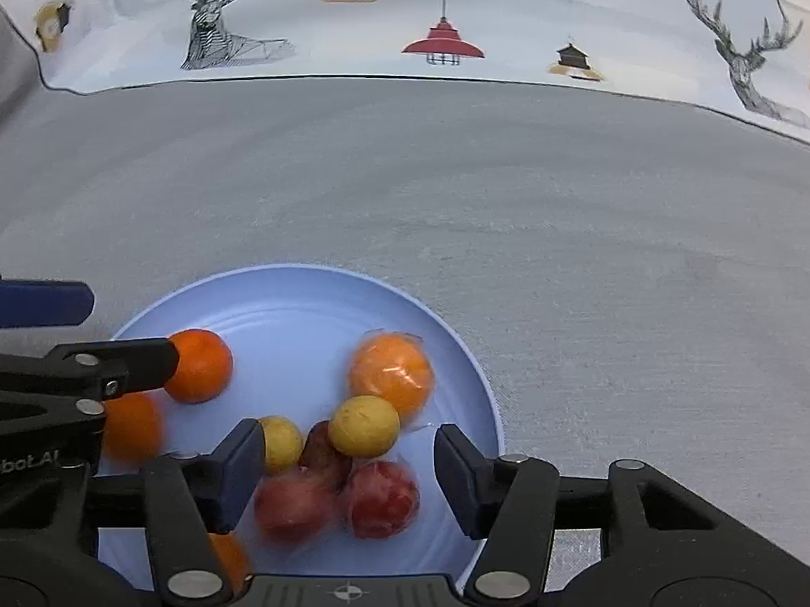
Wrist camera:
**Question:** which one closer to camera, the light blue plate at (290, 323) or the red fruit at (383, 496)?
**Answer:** the red fruit

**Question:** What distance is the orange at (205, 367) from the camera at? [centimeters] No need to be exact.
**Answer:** 23 cm

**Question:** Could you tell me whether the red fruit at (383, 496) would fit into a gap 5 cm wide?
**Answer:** yes

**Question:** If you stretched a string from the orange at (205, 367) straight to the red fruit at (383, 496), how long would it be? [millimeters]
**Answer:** 102 mm

